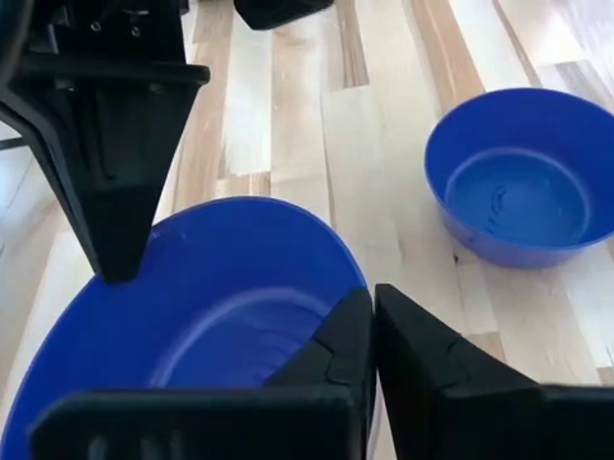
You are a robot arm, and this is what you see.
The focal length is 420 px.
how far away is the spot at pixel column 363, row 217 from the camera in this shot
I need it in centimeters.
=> 29.1
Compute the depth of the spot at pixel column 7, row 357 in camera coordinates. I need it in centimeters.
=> 29.3
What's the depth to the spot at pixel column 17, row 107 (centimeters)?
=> 11.7
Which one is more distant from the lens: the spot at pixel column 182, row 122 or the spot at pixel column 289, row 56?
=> spot at pixel column 289, row 56
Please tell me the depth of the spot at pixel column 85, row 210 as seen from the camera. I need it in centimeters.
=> 13.5
